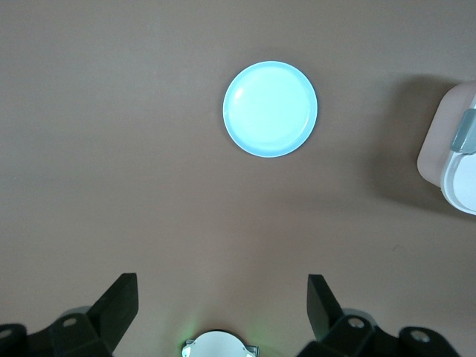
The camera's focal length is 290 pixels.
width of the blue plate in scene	0.186 meters
